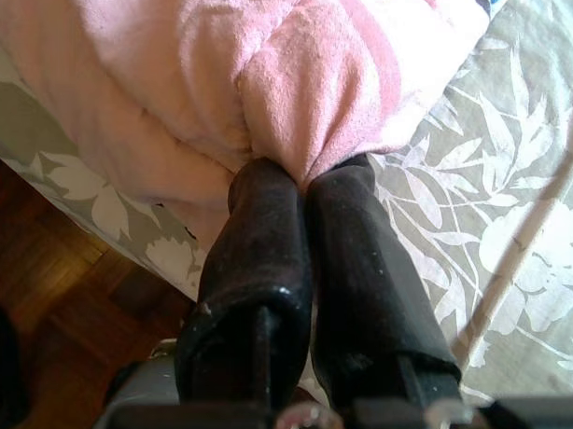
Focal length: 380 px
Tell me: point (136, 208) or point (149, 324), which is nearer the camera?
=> point (136, 208)
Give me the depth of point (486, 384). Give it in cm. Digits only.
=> 27.1
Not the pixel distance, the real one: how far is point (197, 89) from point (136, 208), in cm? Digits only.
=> 18.0
